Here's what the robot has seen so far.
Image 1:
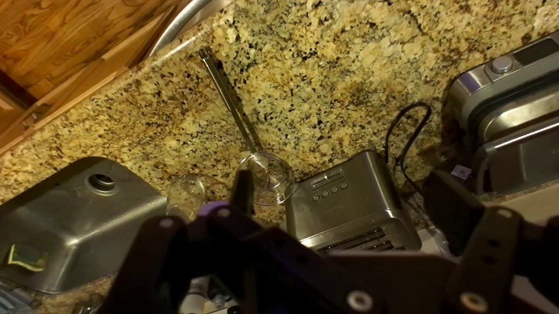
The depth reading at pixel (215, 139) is 74 centimeters.
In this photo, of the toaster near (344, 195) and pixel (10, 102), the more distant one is pixel (10, 102).
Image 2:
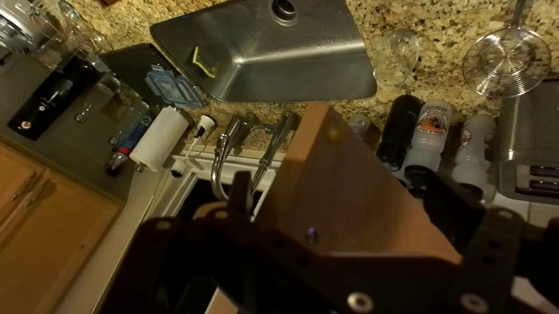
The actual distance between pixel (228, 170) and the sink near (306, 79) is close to 51 centimeters.
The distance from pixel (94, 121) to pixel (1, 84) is 37 centimeters.
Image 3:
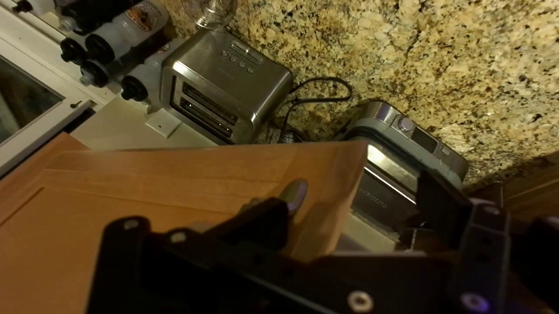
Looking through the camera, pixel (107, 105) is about 84 centimeters away.
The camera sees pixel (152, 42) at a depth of 85 centimeters.
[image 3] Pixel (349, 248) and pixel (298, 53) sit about 55 centimeters from each other.
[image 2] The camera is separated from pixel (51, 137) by 142 centimeters.
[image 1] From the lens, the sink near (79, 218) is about 129 centimeters away.
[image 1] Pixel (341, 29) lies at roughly 59 centimeters from the camera.
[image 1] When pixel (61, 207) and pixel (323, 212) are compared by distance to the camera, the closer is pixel (323, 212).
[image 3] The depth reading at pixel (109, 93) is 88 centimeters.
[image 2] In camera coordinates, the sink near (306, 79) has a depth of 115 centimeters.
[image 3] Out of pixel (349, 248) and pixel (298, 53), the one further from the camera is pixel (349, 248).
